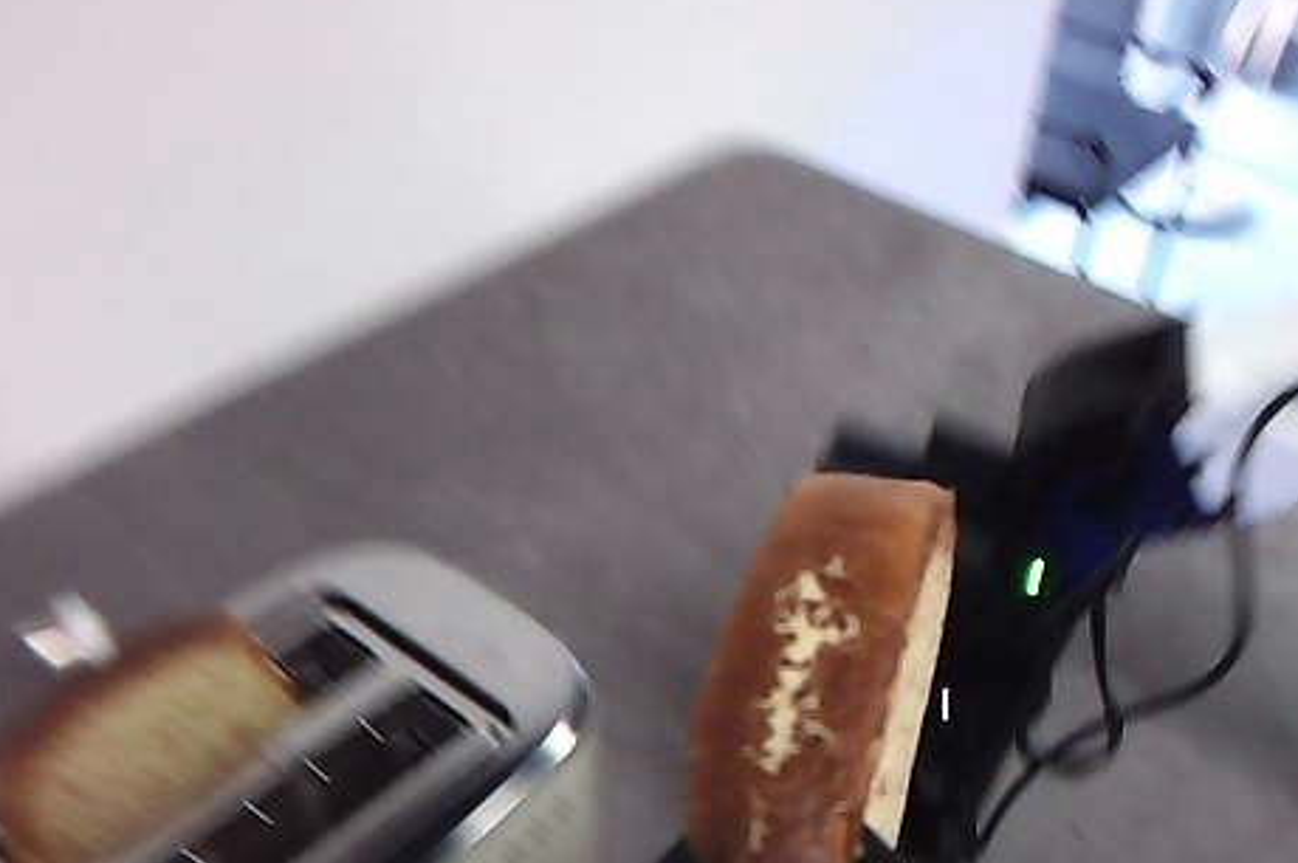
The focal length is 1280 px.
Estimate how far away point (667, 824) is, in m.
0.679
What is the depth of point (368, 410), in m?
0.911
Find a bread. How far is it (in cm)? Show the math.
Location: (150, 731)
Opposite edges: (85, 677), (176, 813)
Size in pixels = √((176 − 85)² + (813 − 677)²) = 164 px
Physical size ≈ 5.8 cm
Depth = focal length × physical size / size in pixels = 1280 × 5.8 / 164 = 45.3 cm
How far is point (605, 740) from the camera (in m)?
0.716
